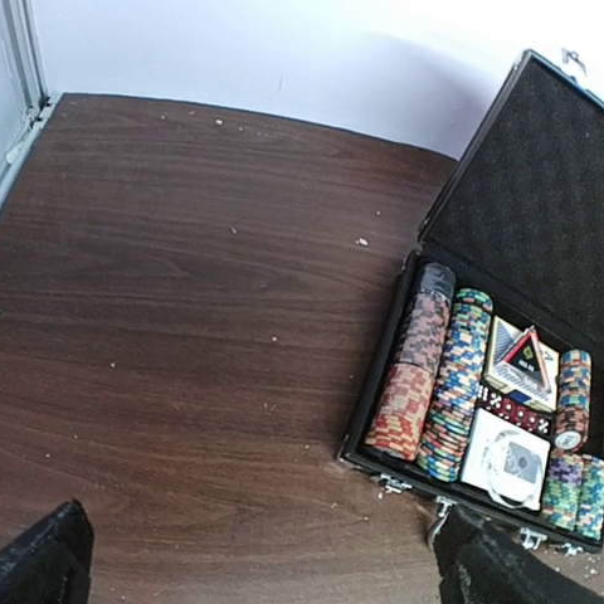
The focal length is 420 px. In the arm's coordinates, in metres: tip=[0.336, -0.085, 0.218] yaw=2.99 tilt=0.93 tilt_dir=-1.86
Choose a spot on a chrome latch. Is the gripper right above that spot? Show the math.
Chrome latch: at (541, 537)
Spot straight below the gripper: (210, 526)
Offset right in the picture ≈ 0.275 m
Offset up in the picture ≈ -0.036 m
Picture right, in the arm's axes = (cos(yaw), sin(yaw)) = (cos(2.99), sin(2.99)) = (-0.989, 0.151)
Picture up, in the arm's axes = (-sin(yaw), cos(yaw)) = (-0.151, -0.989)
Move = offset right × picture right + offset up × picture up = 0.275 × (-0.989, 0.151) + (-0.036) × (-0.151, -0.989) = (-0.267, 0.077) m
Goal = tip + move = (0.336, -0.085) + (-0.267, 0.077) = (0.069, -0.008) m
Length of the move = √((-0.267)² + 0.077²) = 0.278 m
Lined up (within 0.02 m)? 0.278 ≥ 0.02, so no
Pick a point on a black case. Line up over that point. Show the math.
Black case: at (539, 223)
Spot straight below the gripper: (210, 526)
Offset right in the picture ≈ 0.274 m
Offset up in the picture ≈ 0.231 m
Picture right, in the arm's axes = (cos(yaw), sin(yaw)) = (cos(2.99), sin(2.99)) = (-0.989, 0.151)
Picture up, in the arm's axes = (-sin(yaw), cos(yaw)) = (-0.151, -0.989)
Move = offset right × picture right + offset up × picture up = 0.274 × (-0.989, 0.151) + 0.231 × (-0.151, -0.989) = (-0.306, -0.187) m
Goal = tip + move = (0.336, -0.085) + (-0.306, -0.187) = (0.030, -0.272) m
Length of the move = √((-0.306)² + (-0.187)²) = 0.359 m
Already lined up (within 0.02 m)? 0.359 ≥ 0.02, so no
